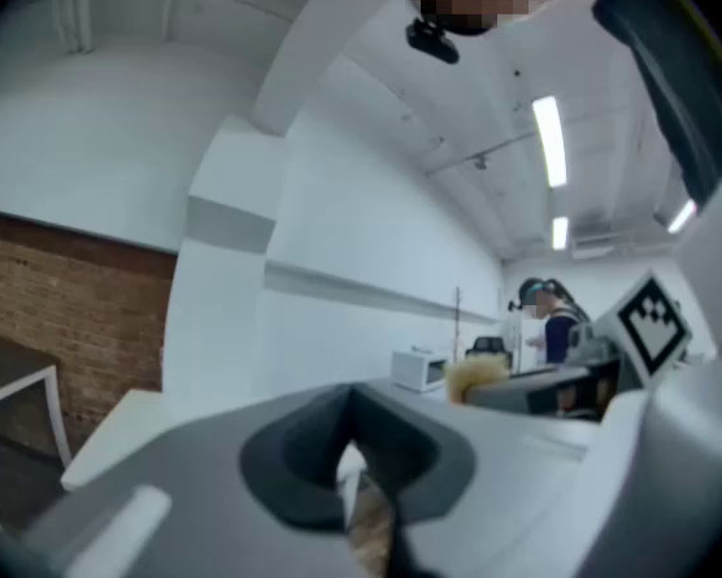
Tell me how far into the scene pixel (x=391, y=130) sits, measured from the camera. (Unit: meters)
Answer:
Its depth is about 1.714 meters.
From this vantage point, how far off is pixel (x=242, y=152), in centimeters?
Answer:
Maybe 71.3 centimeters.
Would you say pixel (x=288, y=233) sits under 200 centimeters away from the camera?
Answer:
yes
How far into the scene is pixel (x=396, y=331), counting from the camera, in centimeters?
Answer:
Its depth is about 179.9 centimeters.
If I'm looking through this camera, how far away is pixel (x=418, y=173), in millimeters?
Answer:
I'd estimate 2161 millimeters.
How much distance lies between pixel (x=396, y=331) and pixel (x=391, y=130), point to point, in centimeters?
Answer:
~206.3 centimeters
